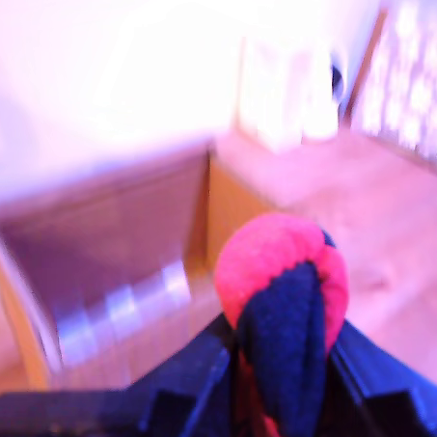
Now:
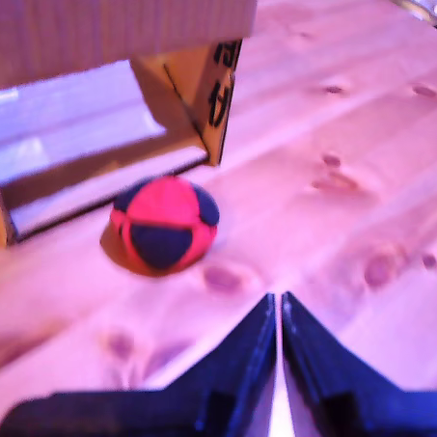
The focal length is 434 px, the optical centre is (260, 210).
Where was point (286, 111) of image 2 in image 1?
hidden
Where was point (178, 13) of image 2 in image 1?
hidden
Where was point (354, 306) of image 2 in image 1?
out of view
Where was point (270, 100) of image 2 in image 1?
hidden
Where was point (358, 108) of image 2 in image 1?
[405, 307]
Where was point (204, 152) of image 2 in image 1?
hidden
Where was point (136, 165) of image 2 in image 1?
hidden
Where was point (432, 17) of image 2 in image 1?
out of view
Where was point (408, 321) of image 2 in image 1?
out of view
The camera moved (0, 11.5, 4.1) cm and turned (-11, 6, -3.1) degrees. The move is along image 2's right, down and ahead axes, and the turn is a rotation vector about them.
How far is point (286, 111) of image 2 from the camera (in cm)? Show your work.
Same point in image 1: hidden, so can't triangulate
Depth: about 39.2 cm
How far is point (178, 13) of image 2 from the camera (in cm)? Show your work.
Same point in image 1: hidden, so can't triangulate
Depth: about 21.3 cm
